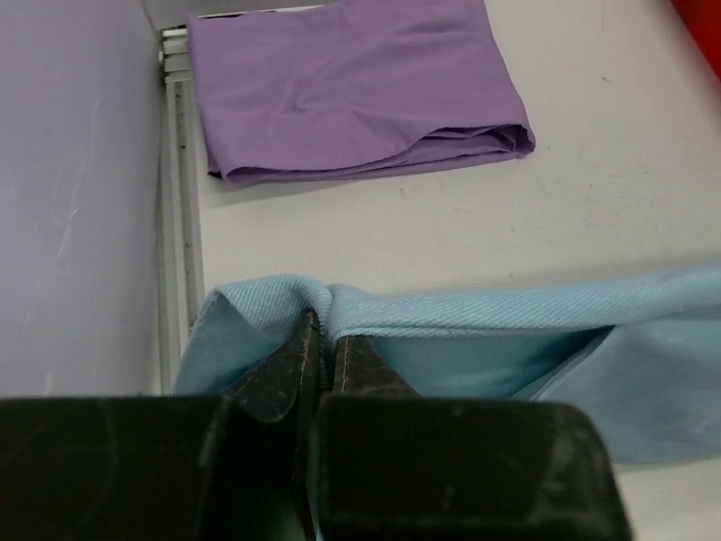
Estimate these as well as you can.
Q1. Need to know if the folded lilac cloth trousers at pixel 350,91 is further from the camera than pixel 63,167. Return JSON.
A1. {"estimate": true}

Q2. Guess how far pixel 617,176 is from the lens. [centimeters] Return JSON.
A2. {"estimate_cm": 49.9}

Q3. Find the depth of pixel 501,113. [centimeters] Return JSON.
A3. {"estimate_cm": 47.8}

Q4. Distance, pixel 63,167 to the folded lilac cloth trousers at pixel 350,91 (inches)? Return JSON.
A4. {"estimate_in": 12.1}

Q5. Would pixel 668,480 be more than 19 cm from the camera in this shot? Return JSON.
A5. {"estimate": true}

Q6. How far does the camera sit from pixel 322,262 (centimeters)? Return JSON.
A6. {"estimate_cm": 44.6}

